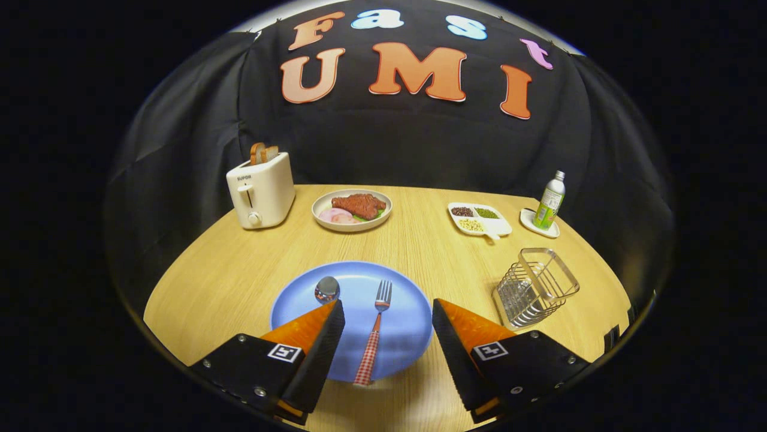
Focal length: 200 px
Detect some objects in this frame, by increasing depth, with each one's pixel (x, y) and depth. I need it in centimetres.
1. blue plate: [405, 333], 20.6 cm
2. metal spoon: [327, 290], 25.2 cm
3. white toaster: [262, 195], 35.4 cm
4. green bottle: [551, 200], 37.2 cm
5. white divided dish: [494, 228], 41.4 cm
6. fried chicken: [366, 206], 46.1 cm
7. white divided dish: [527, 215], 49.1 cm
8. round white plate: [323, 203], 49.7 cm

